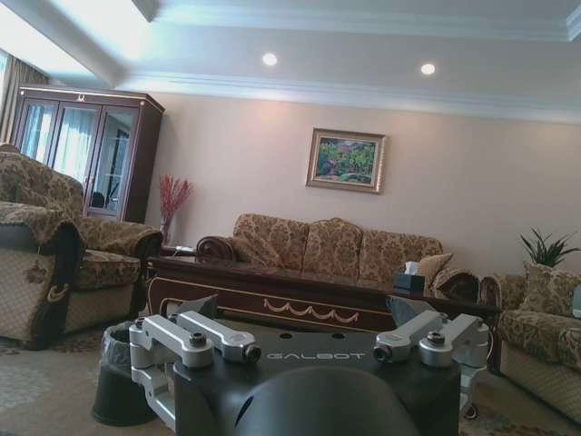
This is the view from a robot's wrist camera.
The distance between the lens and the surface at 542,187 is 142in.
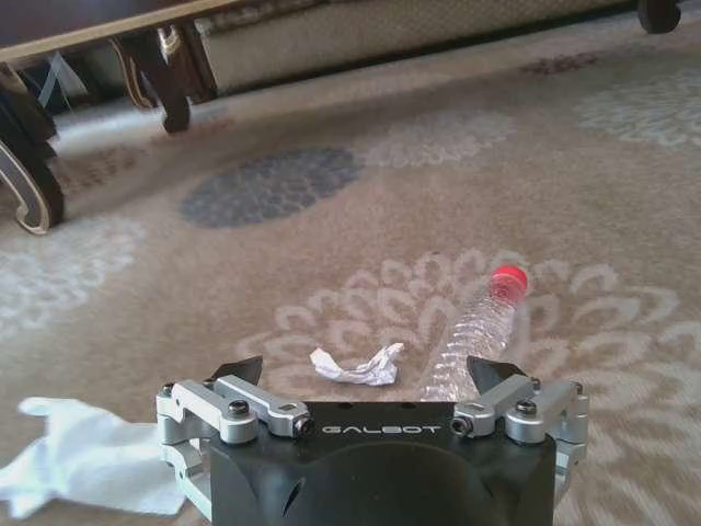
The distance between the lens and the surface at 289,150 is 39in.
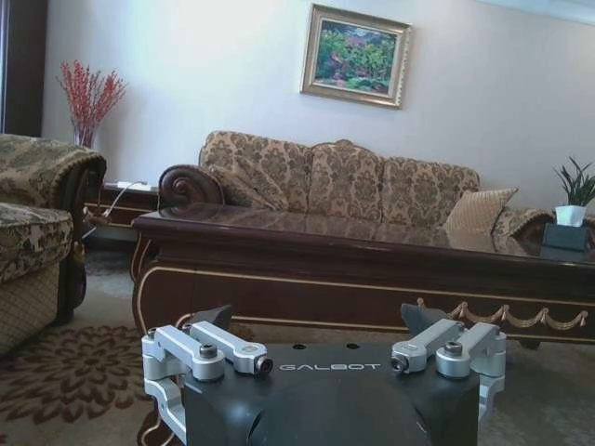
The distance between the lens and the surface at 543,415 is 45in.
